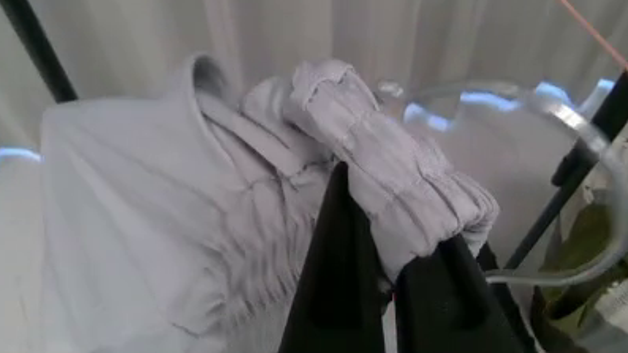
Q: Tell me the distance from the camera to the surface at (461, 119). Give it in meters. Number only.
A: 1.59
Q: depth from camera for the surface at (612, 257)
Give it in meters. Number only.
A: 0.76
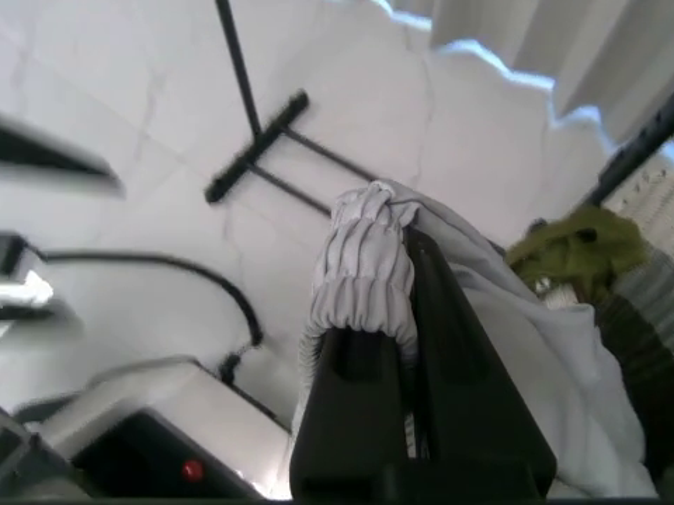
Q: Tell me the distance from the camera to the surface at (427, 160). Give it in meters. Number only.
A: 1.20
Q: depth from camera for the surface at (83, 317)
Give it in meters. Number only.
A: 1.03
